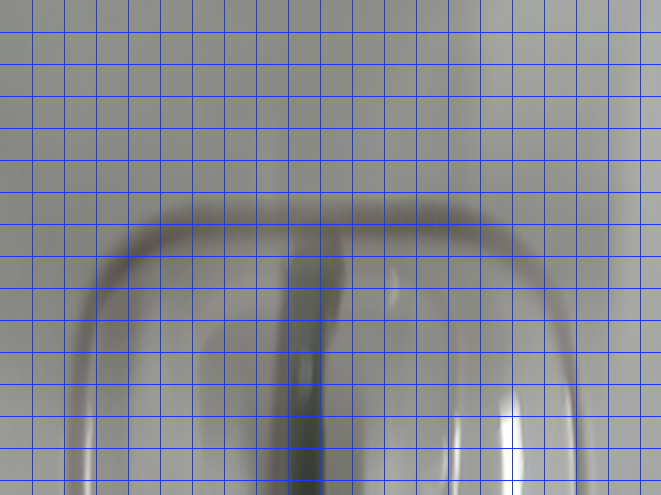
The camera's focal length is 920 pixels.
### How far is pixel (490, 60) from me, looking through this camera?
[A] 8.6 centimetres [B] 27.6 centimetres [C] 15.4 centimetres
[C]

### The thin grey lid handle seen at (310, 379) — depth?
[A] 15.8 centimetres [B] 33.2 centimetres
[A]

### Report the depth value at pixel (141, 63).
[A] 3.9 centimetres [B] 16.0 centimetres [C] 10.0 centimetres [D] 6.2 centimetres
[B]

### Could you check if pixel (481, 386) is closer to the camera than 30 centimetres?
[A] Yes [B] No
[A]

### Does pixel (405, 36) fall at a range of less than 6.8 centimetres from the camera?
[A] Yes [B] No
[B]

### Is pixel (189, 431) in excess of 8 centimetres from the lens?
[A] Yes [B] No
[A]

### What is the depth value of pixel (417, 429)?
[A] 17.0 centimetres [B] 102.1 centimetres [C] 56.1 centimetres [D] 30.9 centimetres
[A]

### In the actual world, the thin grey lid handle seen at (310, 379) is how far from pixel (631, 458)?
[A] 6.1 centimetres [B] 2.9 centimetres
[A]

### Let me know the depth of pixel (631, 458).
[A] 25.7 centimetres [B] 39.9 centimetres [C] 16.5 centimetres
[C]

